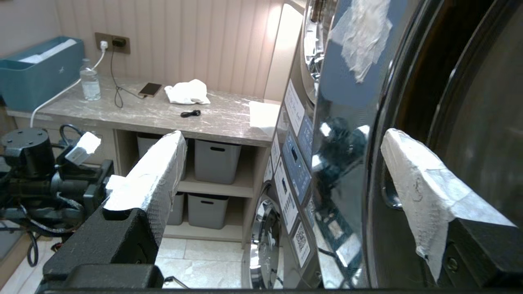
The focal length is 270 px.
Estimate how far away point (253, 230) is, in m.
1.32
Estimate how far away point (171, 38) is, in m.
1.44
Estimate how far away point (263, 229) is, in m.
1.21
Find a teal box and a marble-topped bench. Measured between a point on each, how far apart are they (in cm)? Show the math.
Teal box: pixel (39, 71), depth ≈ 111.6 cm
Marble-topped bench: pixel (171, 116), depth ≈ 127.9 cm
Offset in the image plane ≈ 53.1 cm
Depth offset = 127.9 - 111.6 = 16.3 cm
Distance = √(offset in the image plane² + depth offset²) = √(53.1² + 16.3²) = 55.5 cm
